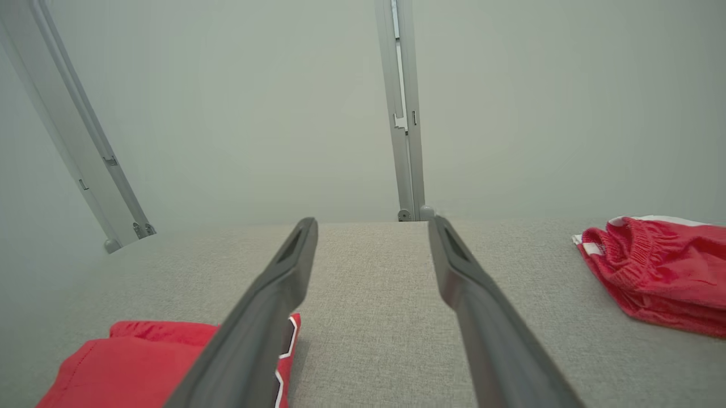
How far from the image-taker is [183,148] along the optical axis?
86.9cm

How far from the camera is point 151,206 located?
1.005 metres

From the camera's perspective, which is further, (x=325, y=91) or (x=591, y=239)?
(x=325, y=91)

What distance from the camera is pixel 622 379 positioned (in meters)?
0.191

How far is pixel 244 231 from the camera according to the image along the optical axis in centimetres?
53.1

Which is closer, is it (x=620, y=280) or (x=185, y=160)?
(x=620, y=280)

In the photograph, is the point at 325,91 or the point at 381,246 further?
the point at 325,91

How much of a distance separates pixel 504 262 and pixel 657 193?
62.5 centimetres

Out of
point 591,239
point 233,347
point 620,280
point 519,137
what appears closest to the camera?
point 233,347

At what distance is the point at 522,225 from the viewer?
0.403 m

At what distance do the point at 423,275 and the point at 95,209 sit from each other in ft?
3.629

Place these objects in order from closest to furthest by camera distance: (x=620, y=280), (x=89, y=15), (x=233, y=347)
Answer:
(x=233, y=347), (x=620, y=280), (x=89, y=15)

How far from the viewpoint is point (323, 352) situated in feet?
0.828

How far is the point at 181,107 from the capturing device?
2.663 ft

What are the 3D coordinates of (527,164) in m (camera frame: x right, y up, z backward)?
(0.403, 0.094, -0.678)

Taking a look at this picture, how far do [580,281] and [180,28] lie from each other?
38.64 inches

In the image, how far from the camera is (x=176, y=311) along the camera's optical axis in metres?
0.337

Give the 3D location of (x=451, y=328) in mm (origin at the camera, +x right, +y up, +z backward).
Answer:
(81, -114, -252)

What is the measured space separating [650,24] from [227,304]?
891mm

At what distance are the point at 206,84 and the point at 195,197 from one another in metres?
0.380

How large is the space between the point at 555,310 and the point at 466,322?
0.243 m

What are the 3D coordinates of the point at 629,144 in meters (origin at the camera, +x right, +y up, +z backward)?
(0.603, 0.131, -0.608)

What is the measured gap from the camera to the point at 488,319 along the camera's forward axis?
68mm
